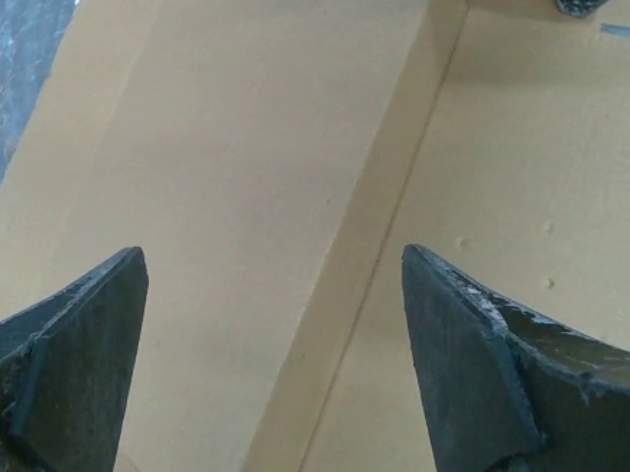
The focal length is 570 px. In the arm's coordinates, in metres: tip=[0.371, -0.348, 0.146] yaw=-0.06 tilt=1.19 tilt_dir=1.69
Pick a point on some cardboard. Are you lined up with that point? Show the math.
Cardboard: pixel (588, 218)
Going straight down, the gripper lands at: (376, 295)
Offset right in the image ~ 0.090 m
Offset up in the image ~ 0.028 m
Image right, in the arm's axes = (cos(yaw), sin(yaw)) = (cos(-0.06), sin(-0.06)) = (0.998, -0.060)
Image up, in the arm's axes = (-sin(yaw), cos(yaw)) = (0.060, 0.998)
Move = offset right * image right + offset up * image up = 0.090 * (0.998, -0.060) + 0.028 * (0.060, 0.998) = (0.091, 0.023) m
Target = tip + move = (0.371, -0.348) + (0.091, 0.023) = (0.462, -0.325) m
Length of the move = sqrt(0.091**2 + 0.023**2) = 0.094 m
Lined up (within 0.02 m)? 0.094 >= 0.02, so no
